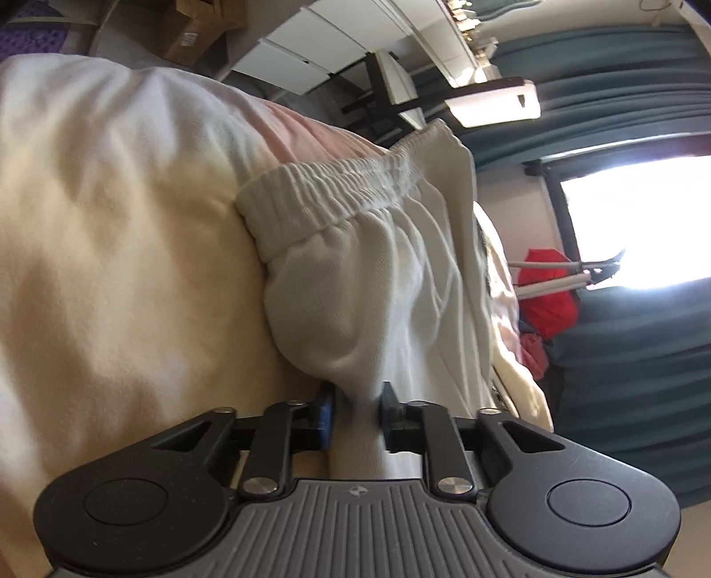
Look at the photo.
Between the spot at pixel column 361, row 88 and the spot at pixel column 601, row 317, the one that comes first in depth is the spot at pixel column 601, row 317.
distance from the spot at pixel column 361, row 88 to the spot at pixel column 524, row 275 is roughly 1.43 meters
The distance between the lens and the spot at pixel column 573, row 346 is 1.54 meters.
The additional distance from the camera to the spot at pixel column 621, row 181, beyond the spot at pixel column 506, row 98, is 0.35 meters.
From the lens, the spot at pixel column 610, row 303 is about 1.39 meters away.
